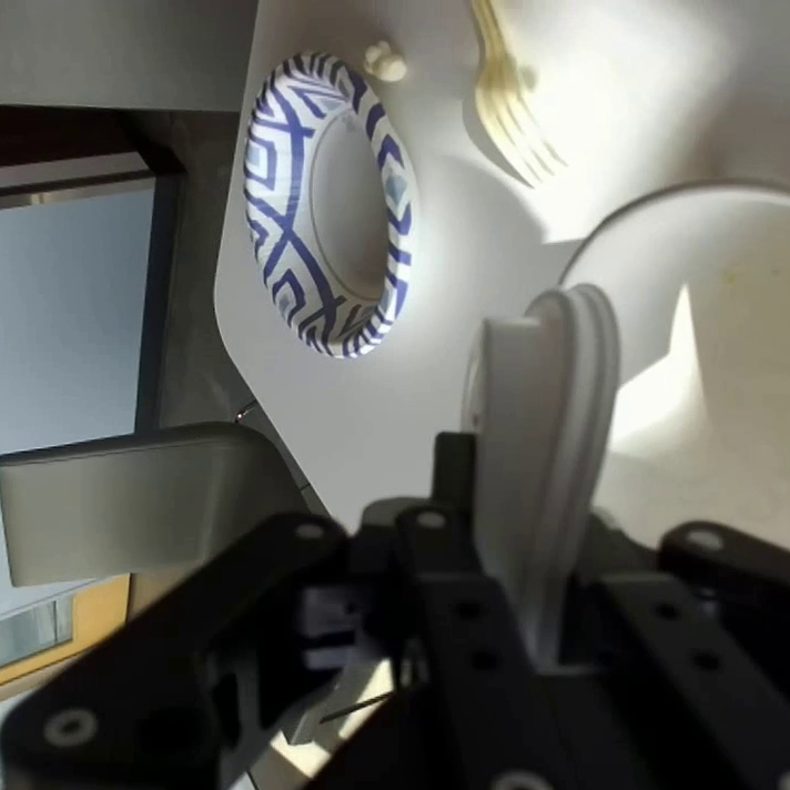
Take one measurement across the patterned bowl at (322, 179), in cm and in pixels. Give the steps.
Physical span ≈ 14.6 cm
Edges: (321, 54), (340, 357)
Apparent span = √((340 − 321)² + (357 − 54)²) = 304 px
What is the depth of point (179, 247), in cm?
265.1
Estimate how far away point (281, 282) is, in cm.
47.2
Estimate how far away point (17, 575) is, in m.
1.459
